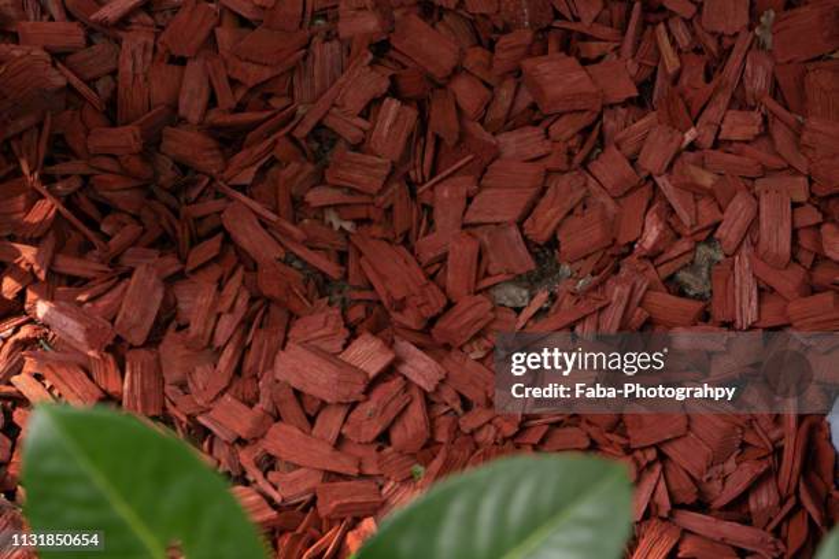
- the splintered wood piece at (307, 451) tip-to-tip length: 0.048m
- distance camera to the splintered wood piece at (307, 451): 0.723m
